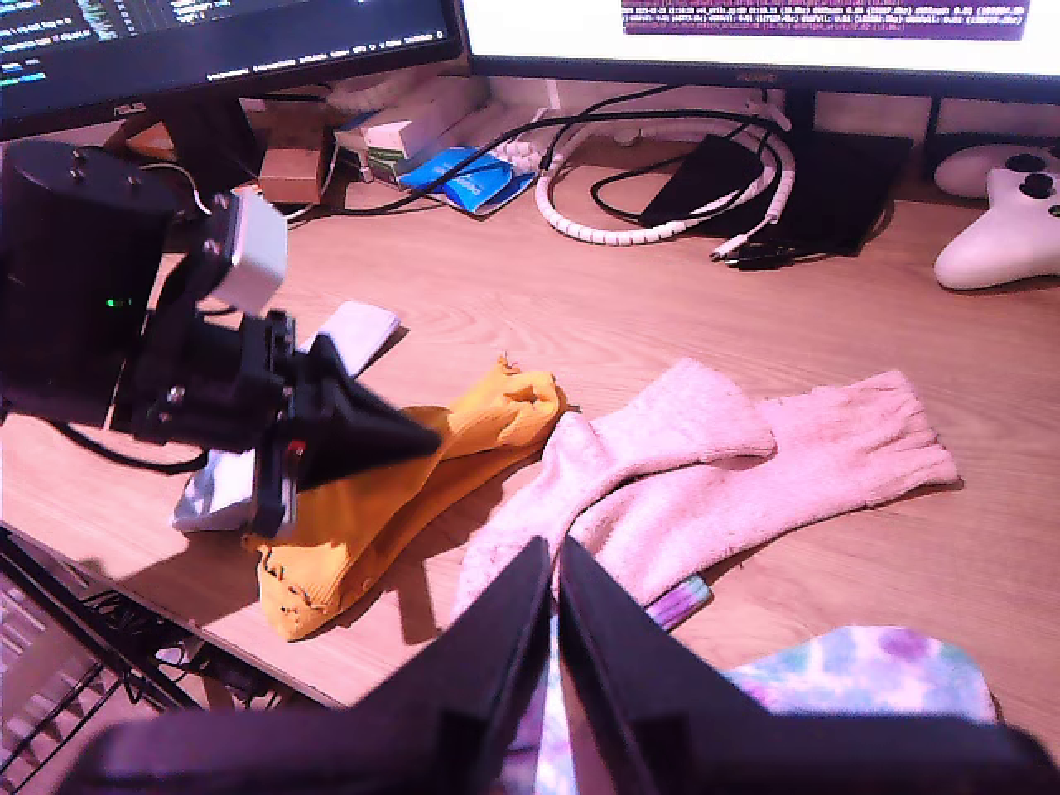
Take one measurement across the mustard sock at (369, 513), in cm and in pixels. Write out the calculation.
True span ≈ 21.1 cm
Endpoints: (261, 601), (543, 373)
Span in the image = √((543 - 261)² + (601 - 373)²) = 363 px
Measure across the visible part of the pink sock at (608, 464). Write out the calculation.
True span ≈ 17.7 cm
Endpoints: (472, 535), (742, 395)
Span in the image = √((742 - 472)² + (535 - 395)²) = 304 px
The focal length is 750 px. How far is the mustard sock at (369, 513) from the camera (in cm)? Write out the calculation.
Depth = focal length · true span / span in the image = 750 · 21.1 / 363 = 43.6 cm
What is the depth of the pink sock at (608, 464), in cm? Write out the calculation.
Depth = focal length · true span / span in the image = 750 · 17.7 / 304 = 43.7 cm
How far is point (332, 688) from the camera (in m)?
0.384
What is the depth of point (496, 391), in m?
0.481
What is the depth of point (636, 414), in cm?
47.2
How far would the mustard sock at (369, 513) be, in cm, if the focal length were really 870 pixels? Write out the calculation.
Depth = focal length · true span / span in the image = 870 · 21.1 / 363 = 50.6 cm
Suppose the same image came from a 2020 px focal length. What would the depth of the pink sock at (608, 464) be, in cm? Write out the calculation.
Depth = focal length · true span / span in the image = 2020 · 17.7 / 304 = 117.6 cm
